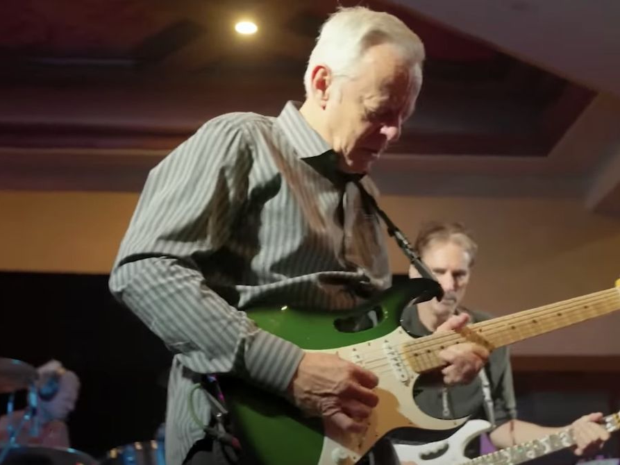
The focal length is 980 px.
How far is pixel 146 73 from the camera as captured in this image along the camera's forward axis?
4.99m

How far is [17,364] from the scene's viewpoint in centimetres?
410

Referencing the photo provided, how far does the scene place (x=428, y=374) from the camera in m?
1.51

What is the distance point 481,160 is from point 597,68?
1548mm

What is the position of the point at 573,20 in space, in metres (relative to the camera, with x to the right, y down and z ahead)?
(0.96, -0.77, 3.57)

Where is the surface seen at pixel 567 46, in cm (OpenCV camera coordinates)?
(100, -72, 381)

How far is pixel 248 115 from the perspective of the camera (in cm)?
151

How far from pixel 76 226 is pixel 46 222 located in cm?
17

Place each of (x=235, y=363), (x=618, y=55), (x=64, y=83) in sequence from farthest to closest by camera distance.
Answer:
(x=64, y=83), (x=618, y=55), (x=235, y=363)

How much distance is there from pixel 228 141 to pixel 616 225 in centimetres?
481

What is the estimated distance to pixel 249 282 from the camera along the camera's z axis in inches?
55.4

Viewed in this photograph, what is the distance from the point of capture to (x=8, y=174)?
548 cm

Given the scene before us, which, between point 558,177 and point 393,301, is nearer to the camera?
point 393,301

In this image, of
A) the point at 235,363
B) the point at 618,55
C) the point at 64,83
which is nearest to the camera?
the point at 235,363

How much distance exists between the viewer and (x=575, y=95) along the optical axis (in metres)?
4.83

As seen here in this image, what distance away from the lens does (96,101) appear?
5.04 metres

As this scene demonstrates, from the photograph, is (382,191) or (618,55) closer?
(618,55)

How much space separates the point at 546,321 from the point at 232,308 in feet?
2.13

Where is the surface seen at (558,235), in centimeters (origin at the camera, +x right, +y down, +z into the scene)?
(146, 2, 576)

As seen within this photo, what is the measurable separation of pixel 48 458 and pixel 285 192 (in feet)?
9.93

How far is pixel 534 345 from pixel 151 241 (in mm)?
4565

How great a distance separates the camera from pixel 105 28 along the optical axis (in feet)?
15.2

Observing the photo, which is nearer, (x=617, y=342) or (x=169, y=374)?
(x=169, y=374)
